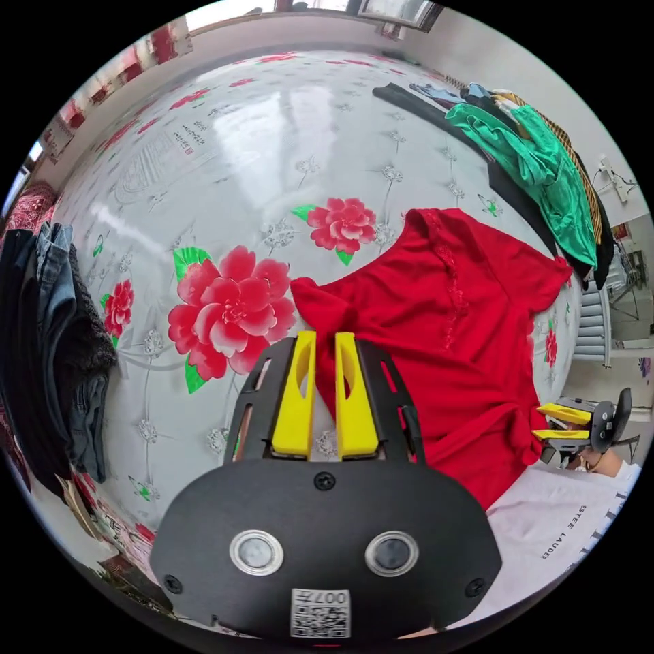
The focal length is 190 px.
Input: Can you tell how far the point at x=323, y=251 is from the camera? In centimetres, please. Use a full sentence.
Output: Judging by eye, the point at x=323, y=251 is 16.7 cm from the camera.
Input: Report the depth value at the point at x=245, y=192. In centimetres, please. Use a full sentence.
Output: Along the camera's viewing axis, the point at x=245, y=192 is 16.4 cm out.
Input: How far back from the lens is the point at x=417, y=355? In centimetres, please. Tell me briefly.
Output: The point at x=417, y=355 is at a depth of 16.7 cm.
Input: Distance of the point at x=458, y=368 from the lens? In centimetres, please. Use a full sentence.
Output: The distance between the lens and the point at x=458, y=368 is 16.7 cm.
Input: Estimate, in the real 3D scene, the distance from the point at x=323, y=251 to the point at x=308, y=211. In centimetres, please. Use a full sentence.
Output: The vector from the point at x=323, y=251 to the point at x=308, y=211 has a length of 4.8 cm.
